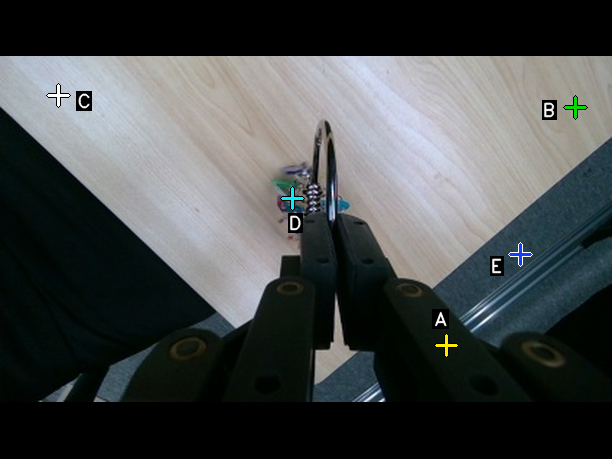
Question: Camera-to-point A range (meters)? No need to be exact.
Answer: 0.05

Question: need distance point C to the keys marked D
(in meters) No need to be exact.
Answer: 0.20

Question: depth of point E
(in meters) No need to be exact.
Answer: 1.09

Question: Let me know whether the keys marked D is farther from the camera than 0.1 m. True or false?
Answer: True.

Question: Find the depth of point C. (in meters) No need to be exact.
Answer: 0.24

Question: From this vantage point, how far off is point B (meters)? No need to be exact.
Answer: 0.30

